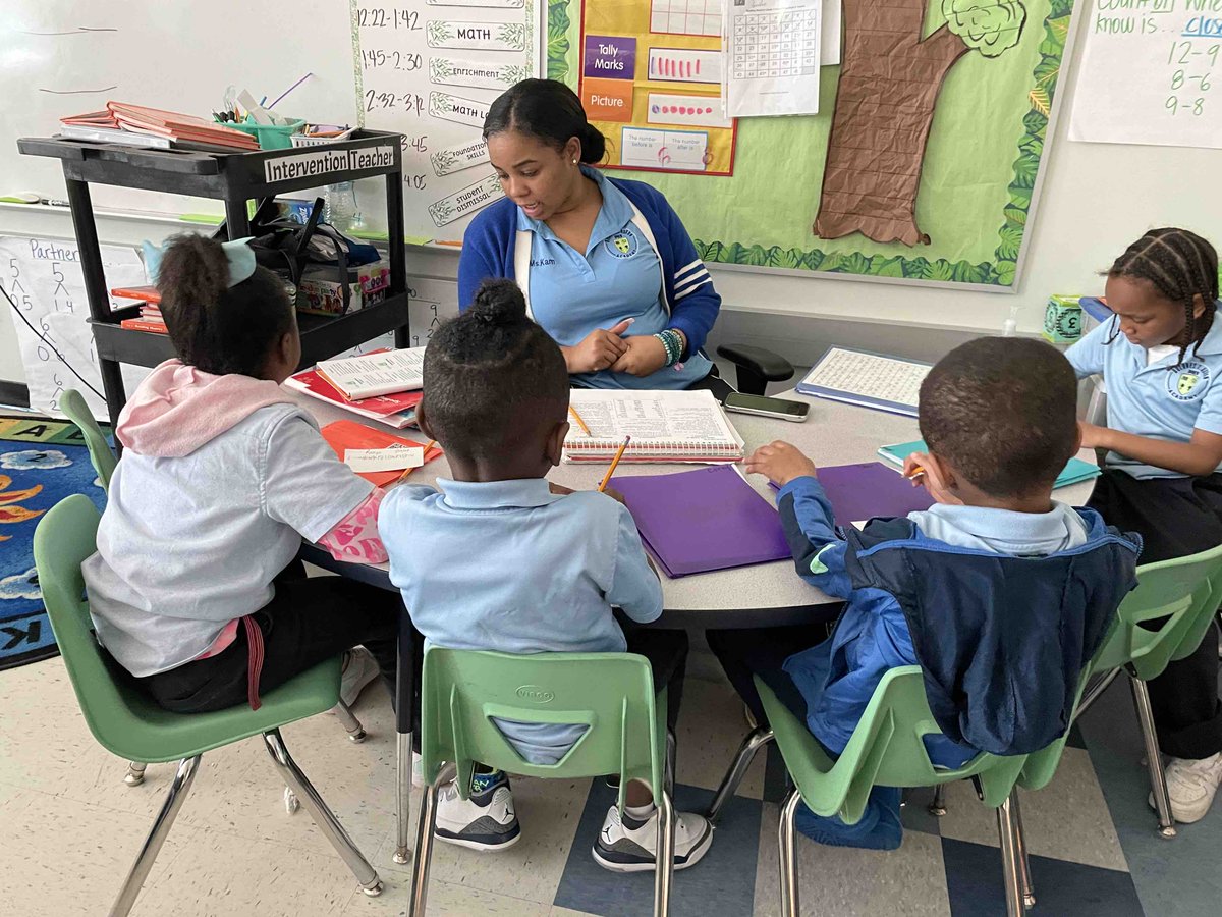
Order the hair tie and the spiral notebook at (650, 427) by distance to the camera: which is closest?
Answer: The hair tie
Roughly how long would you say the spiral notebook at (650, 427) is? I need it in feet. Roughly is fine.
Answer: 1 ft
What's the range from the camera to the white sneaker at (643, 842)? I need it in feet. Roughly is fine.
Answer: 6 ft
